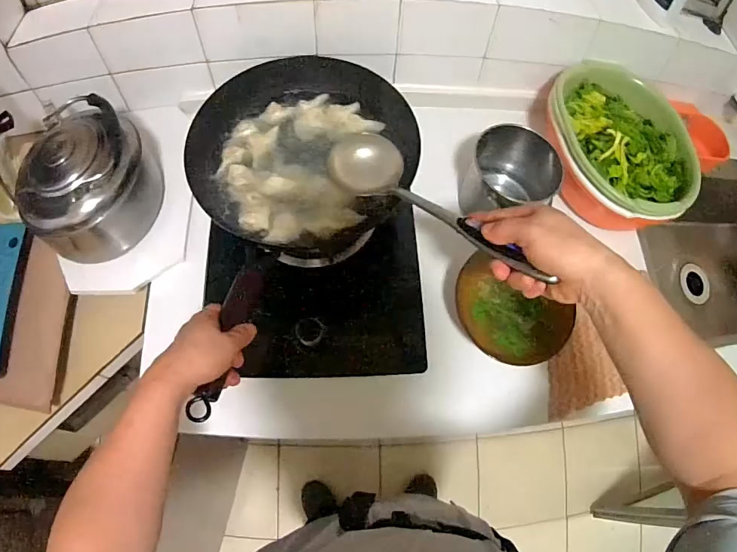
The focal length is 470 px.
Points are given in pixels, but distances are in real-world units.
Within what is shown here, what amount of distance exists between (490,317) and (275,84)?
475mm

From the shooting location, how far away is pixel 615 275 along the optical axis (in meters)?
0.328

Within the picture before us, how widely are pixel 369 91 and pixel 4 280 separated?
0.693m

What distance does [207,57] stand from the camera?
0.701 m

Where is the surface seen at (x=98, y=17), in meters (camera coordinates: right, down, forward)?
(-0.455, -0.440, 0.607)

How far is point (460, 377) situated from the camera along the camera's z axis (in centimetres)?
66.5

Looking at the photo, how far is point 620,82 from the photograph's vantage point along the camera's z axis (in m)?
0.743

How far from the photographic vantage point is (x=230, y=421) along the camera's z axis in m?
0.612

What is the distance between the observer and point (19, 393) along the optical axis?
22.52 inches

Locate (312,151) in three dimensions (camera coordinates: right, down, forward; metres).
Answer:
(-0.080, -0.180, 0.657)

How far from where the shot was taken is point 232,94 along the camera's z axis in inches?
24.47

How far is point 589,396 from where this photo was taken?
64.3cm

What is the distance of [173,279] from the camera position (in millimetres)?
684

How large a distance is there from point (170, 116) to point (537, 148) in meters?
0.639

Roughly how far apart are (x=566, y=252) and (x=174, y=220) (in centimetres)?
60.9

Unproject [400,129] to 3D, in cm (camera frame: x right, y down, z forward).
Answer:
(4.6, -20.0, 61.6)
